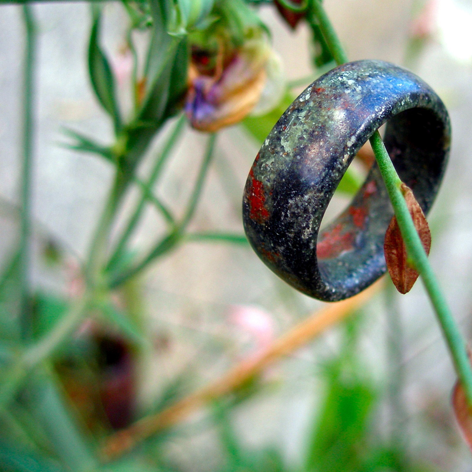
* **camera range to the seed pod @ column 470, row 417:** 6 centimeters
